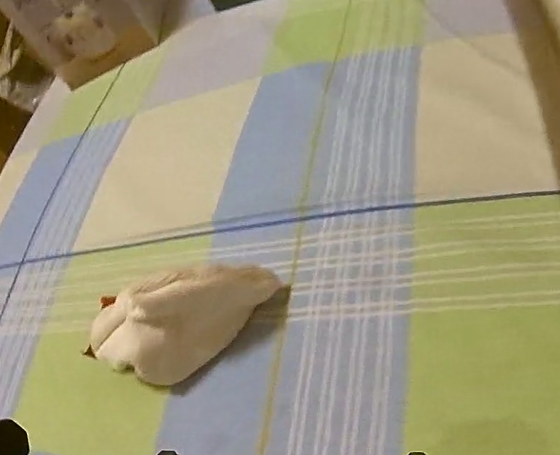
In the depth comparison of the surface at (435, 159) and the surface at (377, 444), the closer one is the surface at (377, 444).
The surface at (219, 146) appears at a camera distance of 448 millimetres.
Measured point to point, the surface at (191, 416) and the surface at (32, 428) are 142 millimetres apart.
